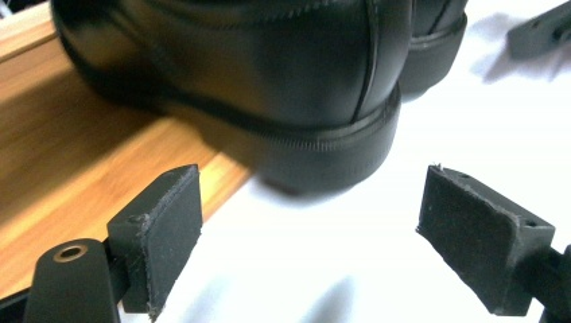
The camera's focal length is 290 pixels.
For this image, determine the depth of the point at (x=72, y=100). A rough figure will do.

19 cm.

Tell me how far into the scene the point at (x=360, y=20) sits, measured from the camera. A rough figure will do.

10 cm.

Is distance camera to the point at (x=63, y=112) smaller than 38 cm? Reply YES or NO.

YES.

